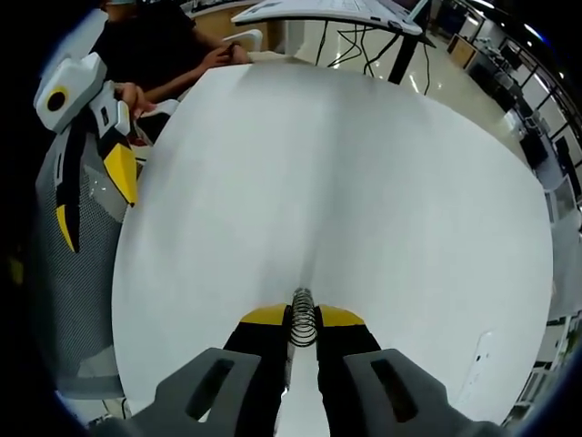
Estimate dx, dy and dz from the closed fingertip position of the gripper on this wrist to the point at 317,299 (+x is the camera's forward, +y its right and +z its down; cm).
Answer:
(5.3, 1.4, 1.3)

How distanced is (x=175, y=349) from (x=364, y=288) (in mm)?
230

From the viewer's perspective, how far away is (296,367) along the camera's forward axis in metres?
0.158

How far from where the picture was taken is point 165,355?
152mm

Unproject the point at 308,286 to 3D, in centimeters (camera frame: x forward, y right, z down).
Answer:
(18.2, 1.0, 6.2)

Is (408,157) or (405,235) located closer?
(405,235)

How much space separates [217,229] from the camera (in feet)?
0.641

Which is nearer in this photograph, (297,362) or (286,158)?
(297,362)

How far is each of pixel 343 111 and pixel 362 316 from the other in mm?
268

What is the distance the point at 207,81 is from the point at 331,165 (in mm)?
308

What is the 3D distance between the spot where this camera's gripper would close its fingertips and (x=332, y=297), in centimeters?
6.2

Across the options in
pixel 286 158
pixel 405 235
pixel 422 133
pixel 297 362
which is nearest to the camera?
pixel 297 362

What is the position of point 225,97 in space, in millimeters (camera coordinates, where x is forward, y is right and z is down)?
(254, -122, -206)

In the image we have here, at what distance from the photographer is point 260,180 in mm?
211

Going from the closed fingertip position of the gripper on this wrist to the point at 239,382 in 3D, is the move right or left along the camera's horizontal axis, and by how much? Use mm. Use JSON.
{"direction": "left", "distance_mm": 22}

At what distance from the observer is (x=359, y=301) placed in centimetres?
17.8

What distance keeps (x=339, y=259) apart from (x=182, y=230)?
178mm

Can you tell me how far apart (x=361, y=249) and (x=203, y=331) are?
192 mm

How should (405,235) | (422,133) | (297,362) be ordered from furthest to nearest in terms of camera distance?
(422,133) → (405,235) → (297,362)

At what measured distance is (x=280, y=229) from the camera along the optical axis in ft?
0.645

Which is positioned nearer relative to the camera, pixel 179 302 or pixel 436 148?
pixel 179 302

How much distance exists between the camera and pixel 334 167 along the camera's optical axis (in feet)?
0.712

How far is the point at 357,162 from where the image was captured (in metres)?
0.220

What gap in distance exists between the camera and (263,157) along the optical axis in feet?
0.719

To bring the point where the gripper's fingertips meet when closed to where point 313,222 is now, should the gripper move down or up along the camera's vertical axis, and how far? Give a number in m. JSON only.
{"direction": "up", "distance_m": 0.062}

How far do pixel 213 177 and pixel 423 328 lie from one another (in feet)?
1.019

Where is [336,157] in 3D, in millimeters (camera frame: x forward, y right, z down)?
(221, 45, -79)
